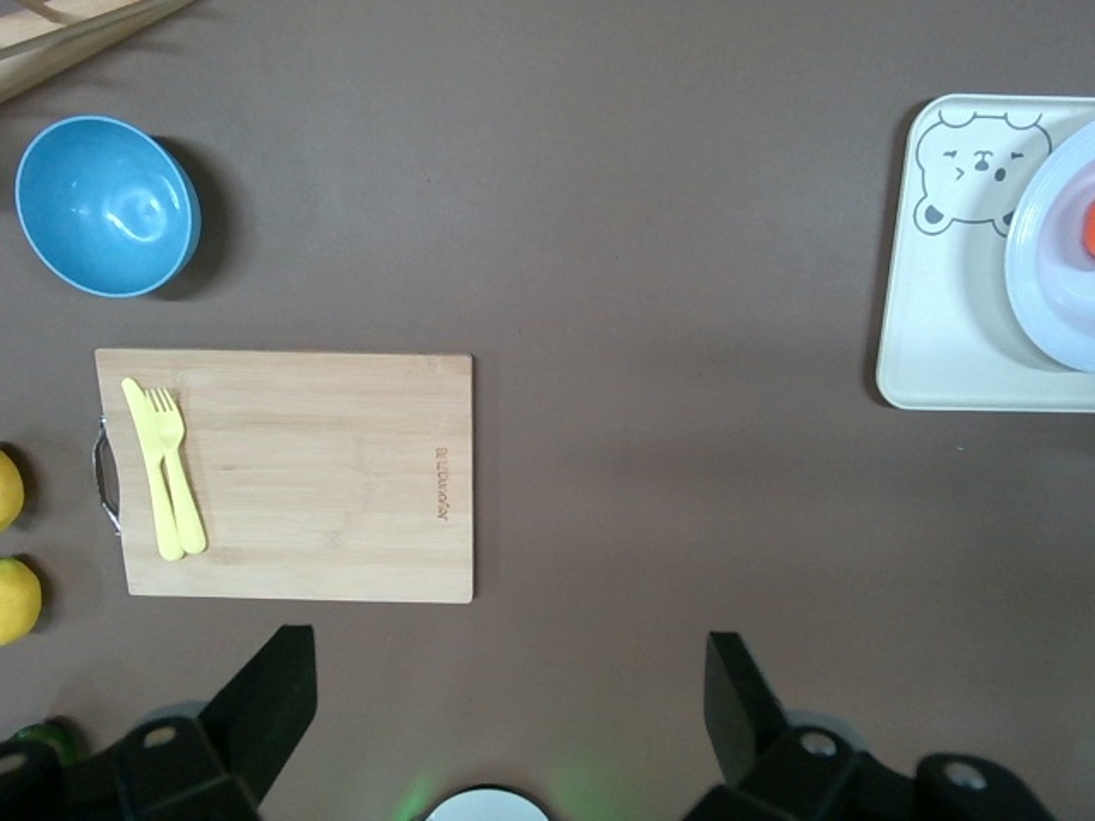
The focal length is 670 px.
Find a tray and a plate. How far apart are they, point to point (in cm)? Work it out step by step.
Tray: pixel (955, 351), depth ≈ 59.4 cm
Plate: pixel (1051, 269), depth ≈ 58.0 cm
Offset in the image plane ≈ 10.5 cm
Depth offset = 59.4 - 58.0 = 1.4 cm
Straight-line distance = sqrt(offset in the image plane^2 + depth offset^2) = sqrt(10.5^2 + 1.4^2) = 10.6 cm
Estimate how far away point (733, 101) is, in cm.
54.8
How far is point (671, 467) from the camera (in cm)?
61.9
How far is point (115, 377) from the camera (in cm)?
58.3
